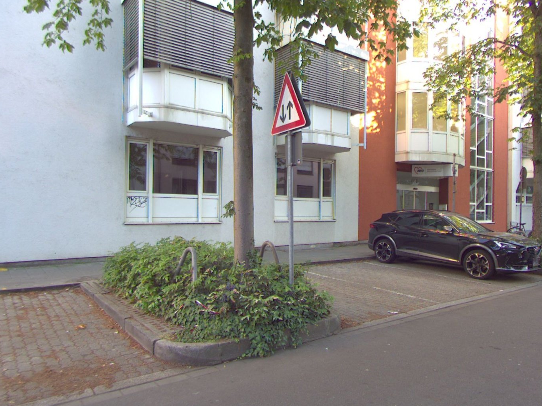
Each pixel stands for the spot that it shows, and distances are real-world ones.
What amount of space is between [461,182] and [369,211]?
7.50 m

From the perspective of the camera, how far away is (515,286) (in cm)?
801

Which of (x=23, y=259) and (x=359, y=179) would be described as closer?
(x=23, y=259)

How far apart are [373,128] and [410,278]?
8.80 metres

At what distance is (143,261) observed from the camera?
5751 mm

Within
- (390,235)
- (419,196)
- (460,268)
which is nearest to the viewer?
(460,268)

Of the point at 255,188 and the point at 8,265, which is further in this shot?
the point at 255,188

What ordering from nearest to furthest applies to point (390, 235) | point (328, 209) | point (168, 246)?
point (168, 246) → point (390, 235) → point (328, 209)

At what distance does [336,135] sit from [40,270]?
890 cm

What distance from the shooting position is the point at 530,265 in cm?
902

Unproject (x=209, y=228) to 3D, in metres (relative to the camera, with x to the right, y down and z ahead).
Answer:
(-1.76, 0.70, 11.19)

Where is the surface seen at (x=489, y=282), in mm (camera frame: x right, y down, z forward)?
(4731, 1648, 8437)

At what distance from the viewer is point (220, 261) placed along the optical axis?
5.74 meters

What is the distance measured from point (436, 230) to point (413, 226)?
69cm

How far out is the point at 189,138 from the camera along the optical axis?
10.8m

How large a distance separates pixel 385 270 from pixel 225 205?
226 inches

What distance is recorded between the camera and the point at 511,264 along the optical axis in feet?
28.9

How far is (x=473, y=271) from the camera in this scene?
30.1 ft

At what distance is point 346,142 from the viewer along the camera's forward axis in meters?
12.8

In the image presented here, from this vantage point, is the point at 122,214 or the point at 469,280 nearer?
the point at 469,280

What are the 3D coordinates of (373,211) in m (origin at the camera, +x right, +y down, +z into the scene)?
(4.20, 0.35, 15.94)

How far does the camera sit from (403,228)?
35.2 feet

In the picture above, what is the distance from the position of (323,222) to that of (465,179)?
10.7 meters
